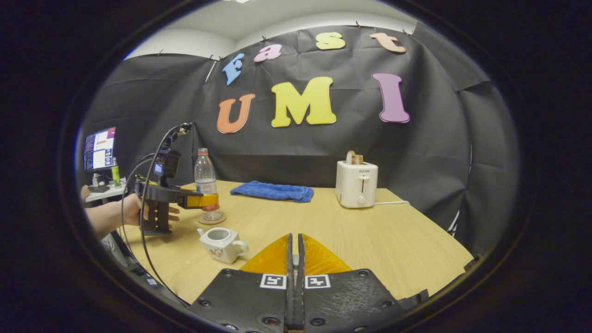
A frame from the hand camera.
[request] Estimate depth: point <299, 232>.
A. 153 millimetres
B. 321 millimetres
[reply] B
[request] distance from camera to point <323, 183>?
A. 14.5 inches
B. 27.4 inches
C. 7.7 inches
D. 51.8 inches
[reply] B
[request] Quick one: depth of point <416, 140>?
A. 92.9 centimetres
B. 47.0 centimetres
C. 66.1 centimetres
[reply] B
